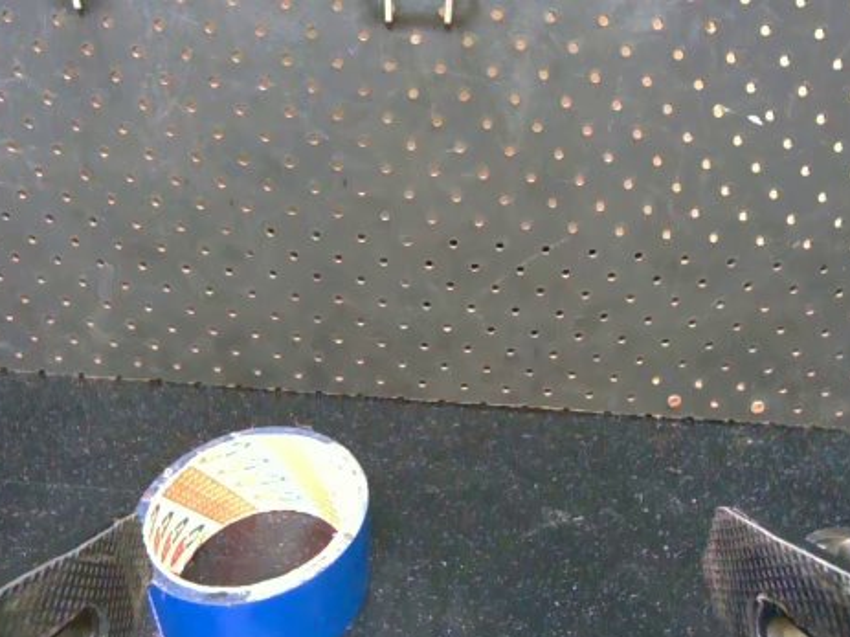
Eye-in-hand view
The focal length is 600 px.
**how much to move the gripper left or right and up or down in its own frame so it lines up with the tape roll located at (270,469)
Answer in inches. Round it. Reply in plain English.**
The in-plane displacement from the gripper axis to the tape roll located at (270,469) amounts to 3 inches left and 4 inches down.

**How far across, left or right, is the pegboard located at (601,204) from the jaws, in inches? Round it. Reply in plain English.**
The lateral shift required before the jaws line up with the pegboard located at (601,204) is 3 inches right.

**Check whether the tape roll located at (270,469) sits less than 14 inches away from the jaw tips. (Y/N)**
Y

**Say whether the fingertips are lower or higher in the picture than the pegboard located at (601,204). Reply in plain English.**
In the picture, the fingertips appear lower than the pegboard located at (601,204).

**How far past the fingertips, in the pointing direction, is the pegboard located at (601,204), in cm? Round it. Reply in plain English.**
Only counting the approach direction, the pegboard located at (601,204) is forward of the fingertip plane by 24 centimeters.

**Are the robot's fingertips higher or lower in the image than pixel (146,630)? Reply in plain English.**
In the image, the robot's fingertips appear higher than pixel (146,630).

